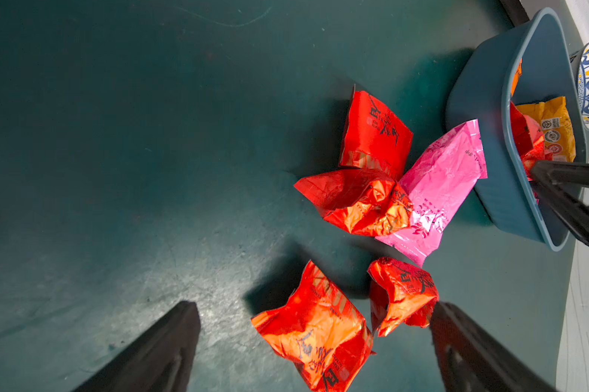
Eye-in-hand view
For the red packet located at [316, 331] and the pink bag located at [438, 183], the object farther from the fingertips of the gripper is the pink bag.
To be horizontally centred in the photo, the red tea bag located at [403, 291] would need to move left.
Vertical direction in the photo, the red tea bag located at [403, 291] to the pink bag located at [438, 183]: up.
